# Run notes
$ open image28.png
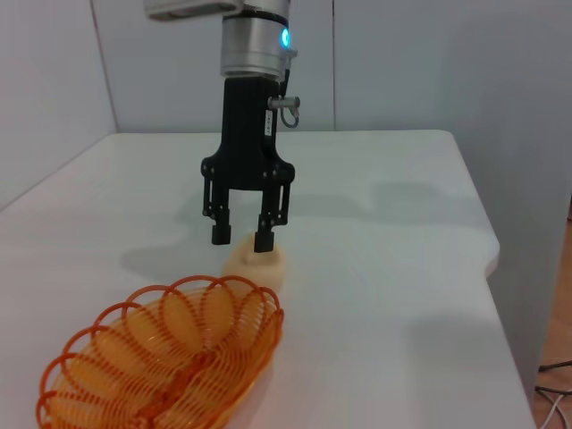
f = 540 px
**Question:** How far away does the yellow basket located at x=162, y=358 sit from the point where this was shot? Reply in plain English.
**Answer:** The range from the camera to the yellow basket located at x=162, y=358 is 38.3cm.

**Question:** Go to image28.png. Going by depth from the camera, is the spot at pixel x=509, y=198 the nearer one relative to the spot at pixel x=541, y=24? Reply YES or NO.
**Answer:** NO

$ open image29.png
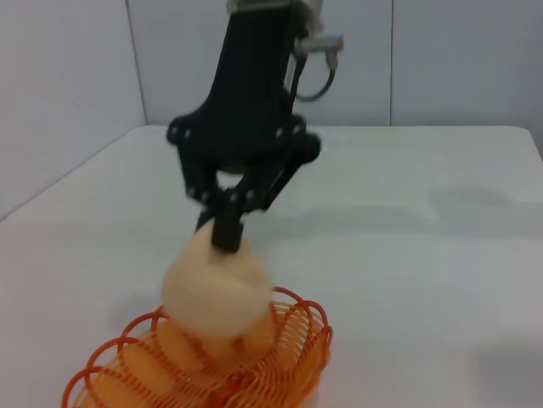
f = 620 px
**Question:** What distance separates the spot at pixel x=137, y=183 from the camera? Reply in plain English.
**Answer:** The depth at the spot at pixel x=137, y=183 is 77.3cm.

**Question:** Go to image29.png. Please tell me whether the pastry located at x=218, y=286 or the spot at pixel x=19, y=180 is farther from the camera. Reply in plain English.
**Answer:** Between the pastry located at x=218, y=286 and the spot at pixel x=19, y=180, the greater distance from the camera belongs to the spot at pixel x=19, y=180.

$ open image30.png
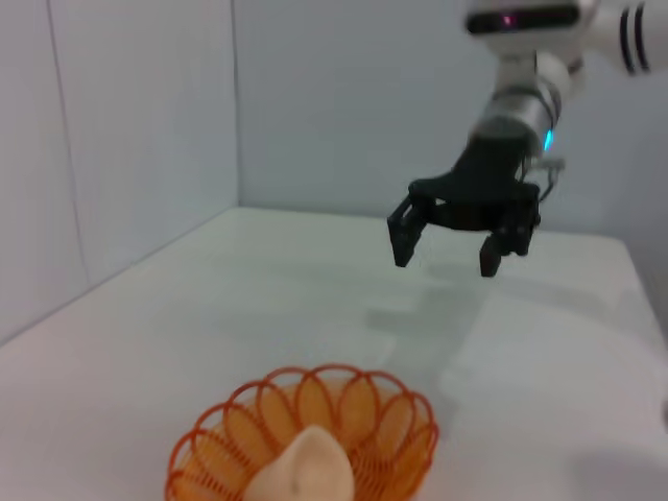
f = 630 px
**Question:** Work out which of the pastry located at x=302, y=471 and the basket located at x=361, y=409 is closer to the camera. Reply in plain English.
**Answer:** Between the pastry located at x=302, y=471 and the basket located at x=361, y=409, the one more in the foreground is the pastry.

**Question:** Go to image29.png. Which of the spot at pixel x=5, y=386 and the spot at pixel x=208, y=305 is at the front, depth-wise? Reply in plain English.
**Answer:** Of the two, the spot at pixel x=5, y=386 and the spot at pixel x=208, y=305, the one nearest the camera is the spot at pixel x=208, y=305.

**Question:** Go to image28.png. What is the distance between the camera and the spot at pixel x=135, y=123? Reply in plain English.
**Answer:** The depth of the spot at pixel x=135, y=123 is 95.0cm.

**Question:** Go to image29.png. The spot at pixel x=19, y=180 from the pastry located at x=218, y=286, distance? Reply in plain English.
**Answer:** The pastry located at x=218, y=286 lies at a distance from the spot at pixel x=19, y=180 of about 44.4cm.

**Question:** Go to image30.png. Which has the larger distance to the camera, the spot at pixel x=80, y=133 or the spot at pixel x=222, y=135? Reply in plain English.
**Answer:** Comparing the spot at pixel x=222, y=135 and the spot at pixel x=80, y=133, the more distant object is the spot at pixel x=222, y=135.

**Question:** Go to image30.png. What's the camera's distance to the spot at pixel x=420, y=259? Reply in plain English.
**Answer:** As far as I can tell, the spot at pixel x=420, y=259 is 80.9cm from the camera.

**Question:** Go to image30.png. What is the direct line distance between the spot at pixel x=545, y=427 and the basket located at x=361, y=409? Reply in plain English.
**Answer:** The distance separating the spot at pixel x=545, y=427 and the basket located at x=361, y=409 is roughly 15.4cm.

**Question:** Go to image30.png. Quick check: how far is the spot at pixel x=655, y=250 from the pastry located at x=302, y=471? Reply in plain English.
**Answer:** Measured in 3D, the distance from the spot at pixel x=655, y=250 to the pastry located at x=302, y=471 is 71.5cm.

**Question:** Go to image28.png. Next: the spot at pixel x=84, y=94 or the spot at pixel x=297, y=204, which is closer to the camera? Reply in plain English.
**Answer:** Of the spot at pixel x=84, y=94 and the spot at pixel x=297, y=204, the one in front from the camera's view is the spot at pixel x=297, y=204.

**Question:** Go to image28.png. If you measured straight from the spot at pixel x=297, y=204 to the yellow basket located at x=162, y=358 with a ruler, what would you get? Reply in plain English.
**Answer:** Between the spot at pixel x=297, y=204 and the yellow basket located at x=162, y=358, the distance is 32.3cm.

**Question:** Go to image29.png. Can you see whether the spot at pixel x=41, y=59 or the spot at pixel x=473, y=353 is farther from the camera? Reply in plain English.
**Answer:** Of the two, the spot at pixel x=41, y=59 and the spot at pixel x=473, y=353, the farther is the spot at pixel x=41, y=59.

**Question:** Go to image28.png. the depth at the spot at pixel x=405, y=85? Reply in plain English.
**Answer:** Measured from the camera, the spot at pixel x=405, y=85 is 86.4cm away.

